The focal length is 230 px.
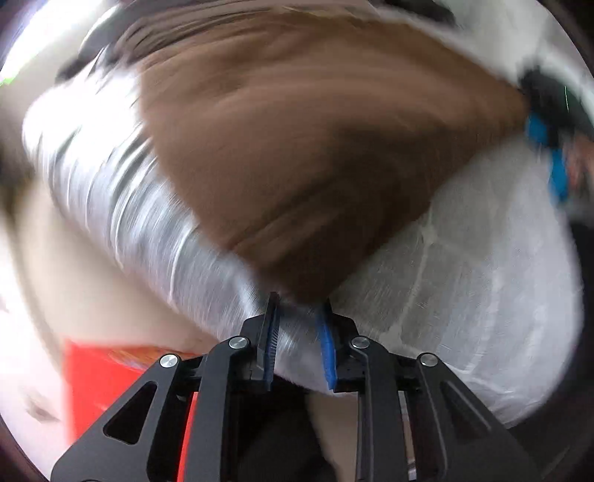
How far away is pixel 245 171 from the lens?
0.285ft

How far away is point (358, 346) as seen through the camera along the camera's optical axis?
2.50 inches

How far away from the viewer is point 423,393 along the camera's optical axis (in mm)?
48

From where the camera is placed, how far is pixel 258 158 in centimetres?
8.5

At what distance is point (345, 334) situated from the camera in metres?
0.073

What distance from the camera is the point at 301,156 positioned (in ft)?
0.272

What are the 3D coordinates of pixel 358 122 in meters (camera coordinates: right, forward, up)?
(0.027, 0.085, 0.053)

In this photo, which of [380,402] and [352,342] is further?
[352,342]

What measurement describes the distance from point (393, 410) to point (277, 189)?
0.081 meters

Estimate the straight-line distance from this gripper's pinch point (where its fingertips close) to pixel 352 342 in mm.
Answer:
67

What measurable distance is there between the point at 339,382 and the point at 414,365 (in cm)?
2.5

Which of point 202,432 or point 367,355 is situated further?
point 367,355

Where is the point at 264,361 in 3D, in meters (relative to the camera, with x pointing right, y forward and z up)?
(-0.009, 0.065, -0.036)

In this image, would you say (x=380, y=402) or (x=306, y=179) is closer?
(x=380, y=402)

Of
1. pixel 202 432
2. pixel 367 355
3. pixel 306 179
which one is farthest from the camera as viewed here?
pixel 306 179

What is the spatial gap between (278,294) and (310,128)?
0.231 ft

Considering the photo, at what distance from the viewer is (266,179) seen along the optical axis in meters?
0.086

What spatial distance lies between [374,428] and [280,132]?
4.00 inches

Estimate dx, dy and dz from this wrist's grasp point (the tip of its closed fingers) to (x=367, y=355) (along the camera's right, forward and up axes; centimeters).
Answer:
(2.2, -7.1, 0.2)

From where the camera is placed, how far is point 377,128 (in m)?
0.086

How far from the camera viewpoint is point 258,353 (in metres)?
0.067

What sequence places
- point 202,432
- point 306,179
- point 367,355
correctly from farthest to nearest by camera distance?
point 306,179 > point 367,355 > point 202,432

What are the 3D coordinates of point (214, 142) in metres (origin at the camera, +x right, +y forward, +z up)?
(-0.036, 0.090, 0.046)

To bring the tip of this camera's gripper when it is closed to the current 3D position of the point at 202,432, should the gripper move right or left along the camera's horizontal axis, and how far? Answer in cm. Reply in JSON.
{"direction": "left", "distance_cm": 2.1}
